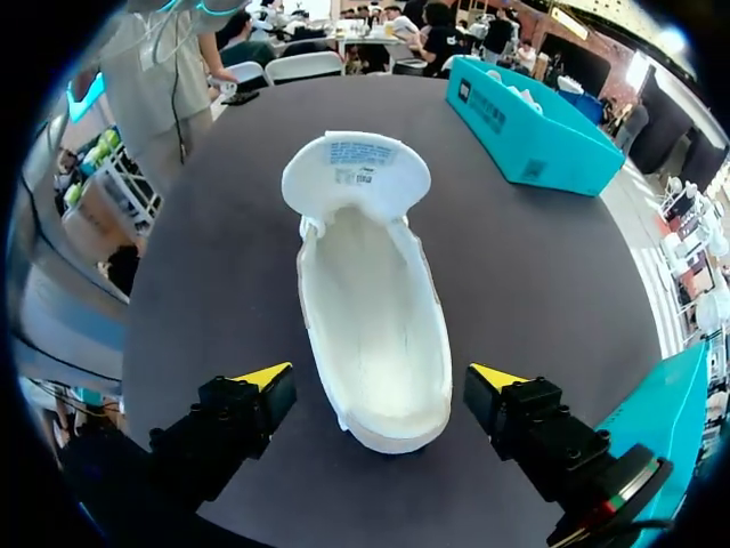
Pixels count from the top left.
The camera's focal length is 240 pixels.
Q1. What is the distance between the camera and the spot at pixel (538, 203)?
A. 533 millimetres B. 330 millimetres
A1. B

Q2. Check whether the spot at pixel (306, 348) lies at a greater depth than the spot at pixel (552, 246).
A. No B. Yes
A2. A

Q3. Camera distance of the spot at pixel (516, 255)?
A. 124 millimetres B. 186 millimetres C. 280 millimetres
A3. C

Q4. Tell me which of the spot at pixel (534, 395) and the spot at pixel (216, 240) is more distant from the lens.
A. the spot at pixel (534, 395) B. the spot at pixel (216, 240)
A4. B

